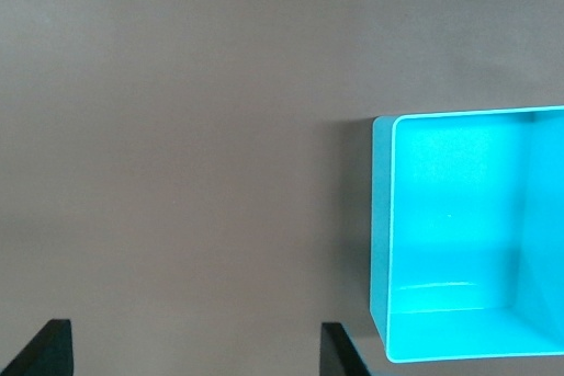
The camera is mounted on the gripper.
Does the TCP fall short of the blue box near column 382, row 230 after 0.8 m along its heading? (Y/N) N
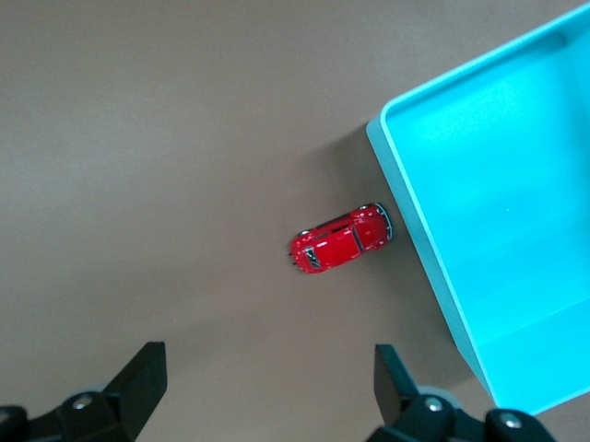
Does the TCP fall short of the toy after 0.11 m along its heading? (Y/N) Y
